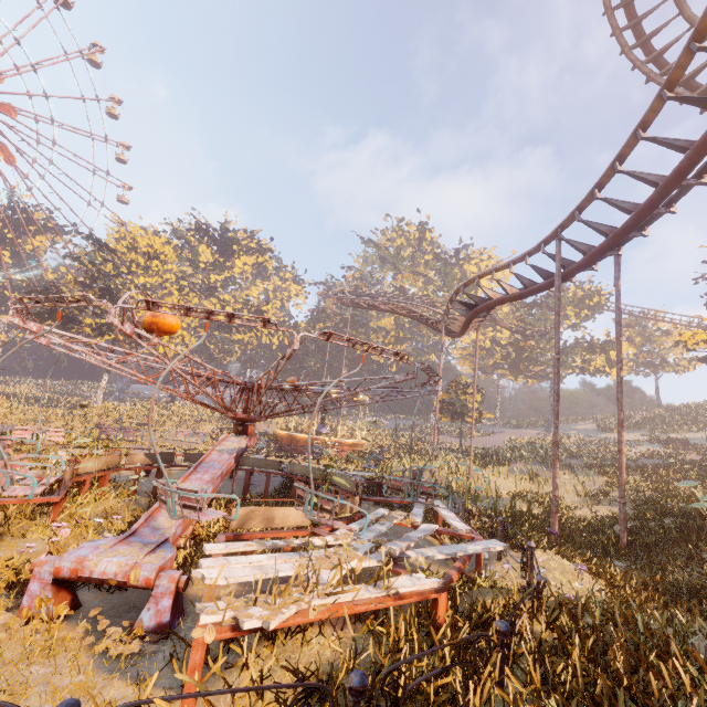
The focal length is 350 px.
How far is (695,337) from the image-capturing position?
23.8 m

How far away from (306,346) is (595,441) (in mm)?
54666

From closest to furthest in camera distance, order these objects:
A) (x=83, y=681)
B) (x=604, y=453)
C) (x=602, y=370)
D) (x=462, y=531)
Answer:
(x=83, y=681)
(x=462, y=531)
(x=604, y=453)
(x=602, y=370)

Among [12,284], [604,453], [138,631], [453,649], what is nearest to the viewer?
[138,631]

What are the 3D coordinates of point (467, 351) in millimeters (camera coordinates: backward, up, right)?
(-59750, 280, 19325)

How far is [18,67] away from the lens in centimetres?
3741

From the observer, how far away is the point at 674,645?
379 cm

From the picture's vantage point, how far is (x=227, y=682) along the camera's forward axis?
136 inches

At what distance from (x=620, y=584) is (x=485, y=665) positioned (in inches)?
240

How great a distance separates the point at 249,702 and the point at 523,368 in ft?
185

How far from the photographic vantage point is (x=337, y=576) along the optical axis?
4.56 m

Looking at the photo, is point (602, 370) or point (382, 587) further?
point (602, 370)

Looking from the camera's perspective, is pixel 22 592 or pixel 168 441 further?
pixel 168 441

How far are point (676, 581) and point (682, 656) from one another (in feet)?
19.9

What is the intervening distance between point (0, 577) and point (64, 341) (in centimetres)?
371

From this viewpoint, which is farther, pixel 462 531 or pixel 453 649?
pixel 462 531

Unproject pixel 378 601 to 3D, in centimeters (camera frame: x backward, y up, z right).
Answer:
(-425, -298, 30)

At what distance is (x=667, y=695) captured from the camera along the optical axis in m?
3.46

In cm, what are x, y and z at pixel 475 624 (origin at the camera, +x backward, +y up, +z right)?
(-473, -363, 163)

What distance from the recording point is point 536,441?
37.0m

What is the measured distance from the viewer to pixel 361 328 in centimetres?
6719

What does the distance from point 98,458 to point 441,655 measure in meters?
8.98

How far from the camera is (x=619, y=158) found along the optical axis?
30.3 feet
